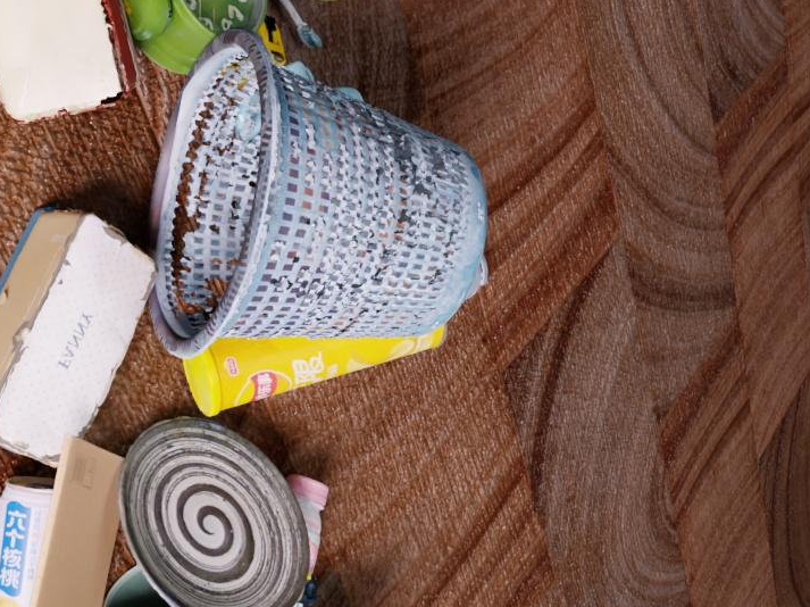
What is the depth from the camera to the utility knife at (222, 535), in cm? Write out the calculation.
Edges: (121, 519), (302, 519)
Physical size across the line of sight ≈ 14.7 cm
Size in the image = 302 − 121 = 181 px
Focal length ≈ 1040 px
Distance = focal length × physical size ÷ size in the image = 1040 × 14.7 ÷ 181 = 84.5 cm
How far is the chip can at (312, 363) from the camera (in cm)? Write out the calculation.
Edges: (194, 401), (446, 325)
Physical size across the line of sight ≈ 21.6 cm
Size in the image = √((446 − 194)² + (401 − 325)²) = 263 px
Distance = focal length × physical size ÷ size in the image = 1040 × 21.6 ÷ 263 = 85.4 cm
